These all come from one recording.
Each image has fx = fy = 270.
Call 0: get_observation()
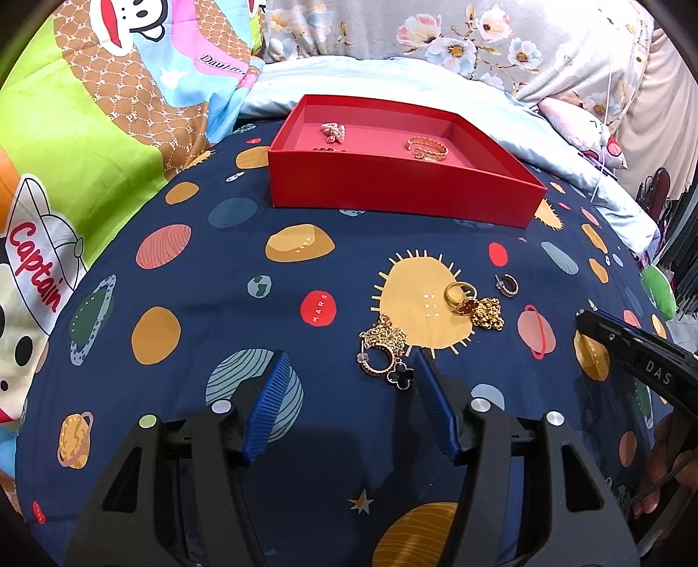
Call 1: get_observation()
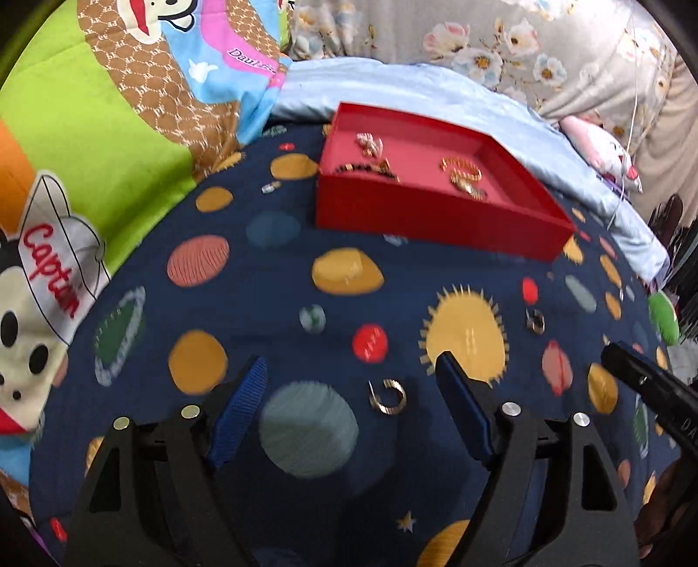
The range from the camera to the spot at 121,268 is 157 mm.
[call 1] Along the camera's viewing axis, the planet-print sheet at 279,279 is 168 mm out.
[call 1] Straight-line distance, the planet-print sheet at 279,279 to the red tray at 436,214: 121 mm.
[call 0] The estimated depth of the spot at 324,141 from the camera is 301 mm.
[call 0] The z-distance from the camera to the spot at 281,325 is 136 mm.
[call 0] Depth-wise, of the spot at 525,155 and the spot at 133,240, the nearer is the spot at 133,240.
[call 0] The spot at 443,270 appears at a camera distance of 169 mm.
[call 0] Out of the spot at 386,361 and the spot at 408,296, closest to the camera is the spot at 386,361.
